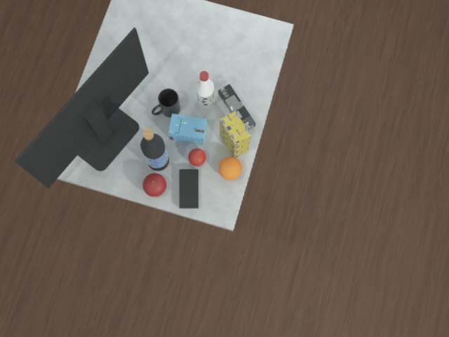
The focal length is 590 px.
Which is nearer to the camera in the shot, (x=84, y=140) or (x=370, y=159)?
(x=84, y=140)

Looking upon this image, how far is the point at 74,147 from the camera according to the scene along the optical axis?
192.3 cm

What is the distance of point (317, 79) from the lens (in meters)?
3.139

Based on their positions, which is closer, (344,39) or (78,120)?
(78,120)

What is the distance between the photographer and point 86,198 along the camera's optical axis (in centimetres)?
296.8

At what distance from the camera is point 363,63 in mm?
3164

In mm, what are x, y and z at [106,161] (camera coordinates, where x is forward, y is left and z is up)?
(2051, 409, 25)

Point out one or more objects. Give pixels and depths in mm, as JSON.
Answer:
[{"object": "monitor", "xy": [90, 118], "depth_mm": 1814}]

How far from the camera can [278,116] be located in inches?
121.43

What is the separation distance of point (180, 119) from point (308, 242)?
3.880 feet

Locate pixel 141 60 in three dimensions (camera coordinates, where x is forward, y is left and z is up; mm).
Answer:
(1934, 271, 351)

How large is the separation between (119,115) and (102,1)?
1397 millimetres

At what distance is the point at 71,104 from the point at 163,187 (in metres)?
0.437

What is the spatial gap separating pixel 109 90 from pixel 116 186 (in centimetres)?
35.3

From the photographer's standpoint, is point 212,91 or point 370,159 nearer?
point 212,91

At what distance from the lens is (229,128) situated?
1913mm

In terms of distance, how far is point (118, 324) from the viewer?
9.233ft

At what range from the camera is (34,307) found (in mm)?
2831
